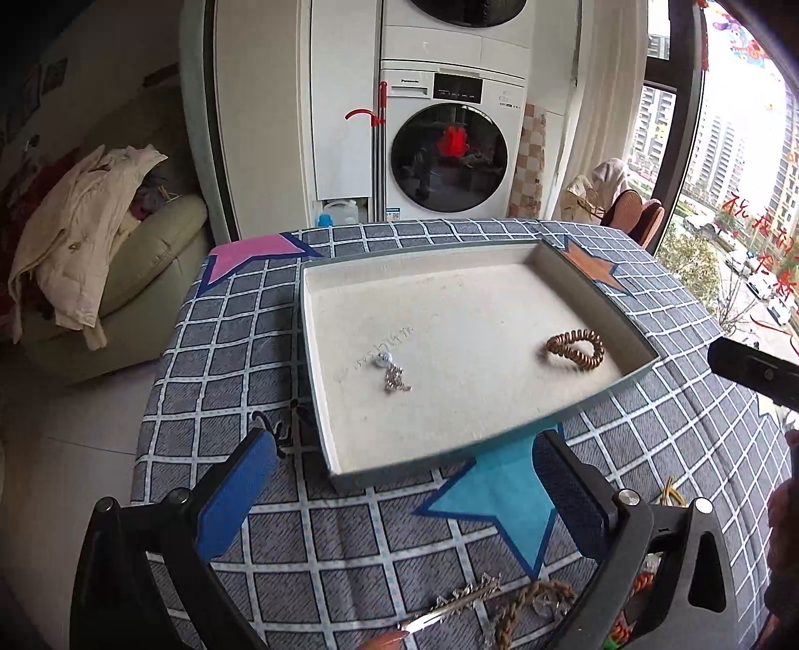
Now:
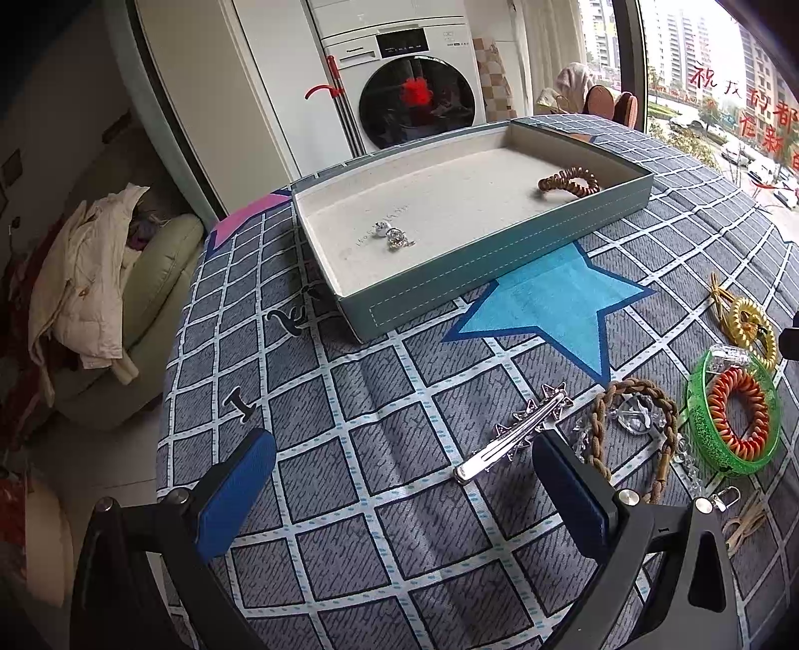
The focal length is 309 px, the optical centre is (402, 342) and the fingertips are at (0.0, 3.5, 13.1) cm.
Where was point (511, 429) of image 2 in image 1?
[448, 603]
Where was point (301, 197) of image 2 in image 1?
[309, 273]
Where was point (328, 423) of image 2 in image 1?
[301, 557]
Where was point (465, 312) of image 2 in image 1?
[438, 488]
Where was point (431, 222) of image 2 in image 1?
[431, 366]
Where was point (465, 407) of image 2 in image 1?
[417, 575]
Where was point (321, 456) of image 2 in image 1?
[293, 581]
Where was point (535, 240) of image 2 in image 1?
[522, 428]
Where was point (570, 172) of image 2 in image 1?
[581, 334]
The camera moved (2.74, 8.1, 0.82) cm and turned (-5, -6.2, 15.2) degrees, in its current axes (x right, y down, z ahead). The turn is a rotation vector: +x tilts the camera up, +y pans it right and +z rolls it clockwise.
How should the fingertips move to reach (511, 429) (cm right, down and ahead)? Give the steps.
Match in image 1: (448, 603)
Lens distortion: too large to triangulate
Depth ≈ 11.7 cm
Right of the camera ≈ 4.4 cm
Down from the camera ≈ 3.6 cm
Offset = (right, down, depth) - fingertips = (4.4, 3.6, 11.7) - (0.0, 3.5, 13.1) = (4.4, 0.1, -1.4) cm
Between the fingers? maybe
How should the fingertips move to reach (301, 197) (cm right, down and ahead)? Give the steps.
Match in image 1: (309, 273)
Lens distortion: too large to triangulate
Depth ≈ 28.5 cm
Right of the camera ≈ -10.6 cm
Down from the camera ≈ -15.1 cm
Offset = (right, down, depth) - fingertips = (-10.6, -15.1, 28.5) - (0.0, 3.5, 13.1) = (-10.6, -18.6, 15.4) cm
Between the fingers? no
